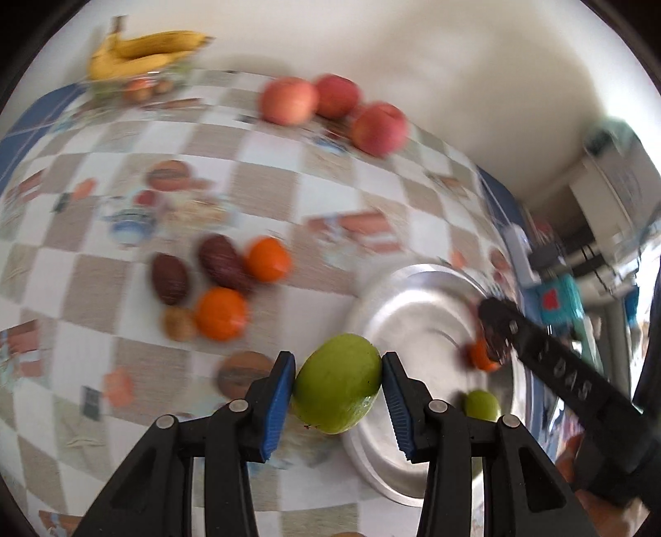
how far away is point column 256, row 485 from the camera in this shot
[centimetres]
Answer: 13.3 centimetres
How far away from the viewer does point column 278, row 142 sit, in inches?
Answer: 9.4 inches
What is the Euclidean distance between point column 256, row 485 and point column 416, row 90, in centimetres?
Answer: 55.3 centimetres
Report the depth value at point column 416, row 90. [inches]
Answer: 12.6 inches
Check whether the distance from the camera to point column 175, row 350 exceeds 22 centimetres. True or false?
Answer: false
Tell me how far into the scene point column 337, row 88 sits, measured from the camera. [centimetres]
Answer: 25.3 centimetres
